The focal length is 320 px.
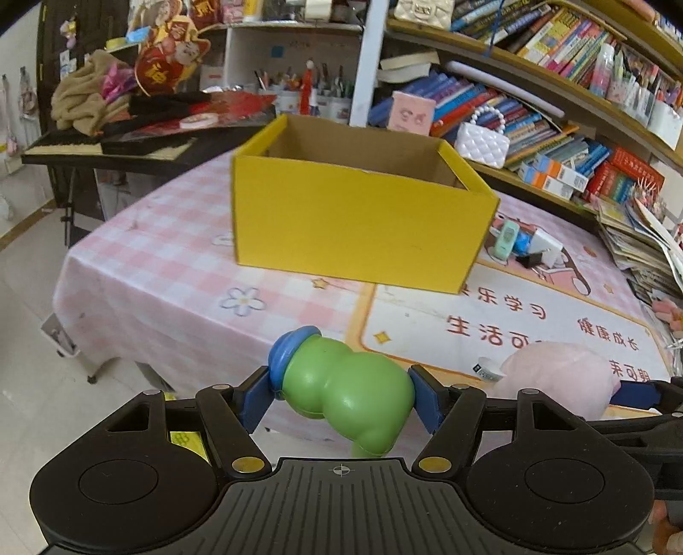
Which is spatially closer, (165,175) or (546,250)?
(546,250)

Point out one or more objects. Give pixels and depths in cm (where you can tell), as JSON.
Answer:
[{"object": "open yellow cardboard box", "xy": [359, 226], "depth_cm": 27.9}, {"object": "cluttered black keyboard", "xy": [71, 150]}, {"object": "blue cap", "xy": [284, 351], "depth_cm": 13.4}, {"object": "pig", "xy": [559, 376], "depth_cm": 14.5}]

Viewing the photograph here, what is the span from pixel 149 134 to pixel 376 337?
0.615 m

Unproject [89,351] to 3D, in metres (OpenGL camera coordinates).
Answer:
(-0.405, -0.090, -0.384)

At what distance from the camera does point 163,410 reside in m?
0.078

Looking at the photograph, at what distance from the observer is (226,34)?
625mm

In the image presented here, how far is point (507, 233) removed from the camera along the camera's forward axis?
1.343ft

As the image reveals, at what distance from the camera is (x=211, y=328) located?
0.846 feet

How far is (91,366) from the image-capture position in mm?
866

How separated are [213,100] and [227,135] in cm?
21.6

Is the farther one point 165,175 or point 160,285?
point 165,175

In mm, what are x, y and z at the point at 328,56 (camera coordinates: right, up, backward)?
(-46, 738, -784)

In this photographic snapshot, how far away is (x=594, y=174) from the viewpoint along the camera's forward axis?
0.602m

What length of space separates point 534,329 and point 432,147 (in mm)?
285

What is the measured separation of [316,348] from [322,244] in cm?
17.1

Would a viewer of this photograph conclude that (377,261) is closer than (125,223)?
Yes

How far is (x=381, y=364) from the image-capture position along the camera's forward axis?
5.08 inches

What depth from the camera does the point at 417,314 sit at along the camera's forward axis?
0.983ft
